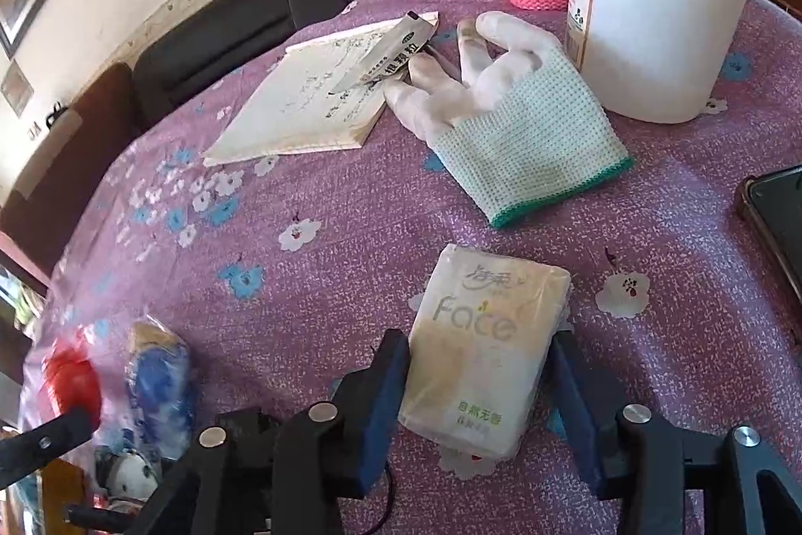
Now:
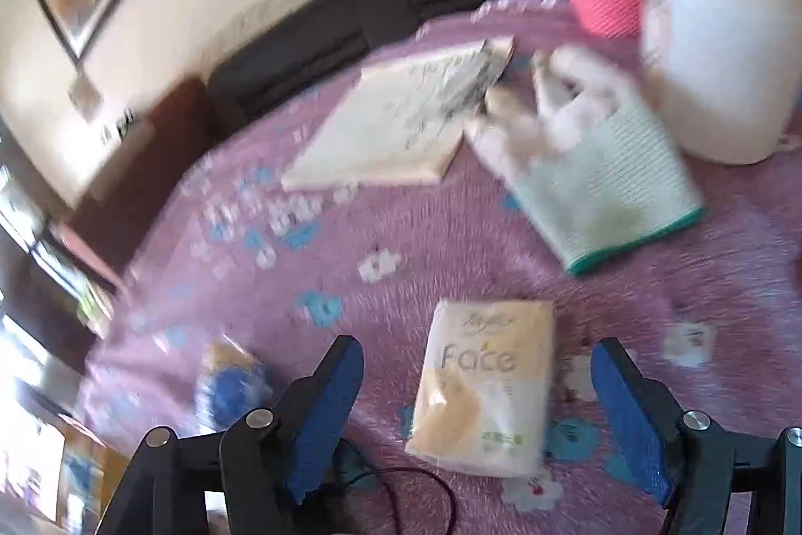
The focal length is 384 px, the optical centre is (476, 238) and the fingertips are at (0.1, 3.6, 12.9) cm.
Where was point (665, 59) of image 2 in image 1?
[589, 22]
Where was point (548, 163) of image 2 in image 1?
[470, 122]
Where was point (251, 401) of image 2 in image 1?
[175, 382]
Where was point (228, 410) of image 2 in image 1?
[152, 393]
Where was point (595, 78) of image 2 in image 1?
[519, 38]
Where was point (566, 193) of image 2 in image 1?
[487, 149]
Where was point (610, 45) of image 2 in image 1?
[537, 15]
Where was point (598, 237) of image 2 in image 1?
[522, 191]
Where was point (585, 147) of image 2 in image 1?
[507, 103]
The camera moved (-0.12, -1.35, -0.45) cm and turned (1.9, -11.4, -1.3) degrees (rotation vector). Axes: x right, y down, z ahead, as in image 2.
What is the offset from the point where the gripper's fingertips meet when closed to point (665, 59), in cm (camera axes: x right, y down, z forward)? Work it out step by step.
Same point in image 1: (589, 22)
Lens distortion: too large to triangulate
Estimated depth ≈ 14.7 cm
Right of the camera ≈ 8.7 cm
Down from the camera ≈ -8.2 cm
From the fingertips = (right, down, depth) − fingertips = (8.7, -8.2, 14.7) − (0.1, 3.6, 12.9) = (8.6, -11.8, 1.8) cm
Between the fingers? no
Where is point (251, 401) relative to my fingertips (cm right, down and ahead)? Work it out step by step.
Same point in image 1: (175, 382)
Lens distortion: large, but it has little effect on this depth
With the camera's turn undone = (175, 382) rotated by (-1.9, 11.4, 1.3) degrees = (278, 373)
Parallax in y = 373 − 401 = -28 px
Pixels from centre = 373 − 238 = 135 px
Depth = (focal length × move down − pixels from centre × move ahead) / parallax = (384 × (-1.35) − 135 × (-0.45)) / (-28) = (-518.4 − (-60.75)) / (-28) = -457.65 / (-28) = 16.3 cm
Right of the camera ≈ -11.8 cm
Down from the camera ≈ 8.6 cm
From the fingertips = (right, down, depth) − fingertips = (-11.8, 8.6, 16.3) − (0.1, 3.6, 12.9) = (-11.9, 5.0, 3.4) cm
Between the fingers? no
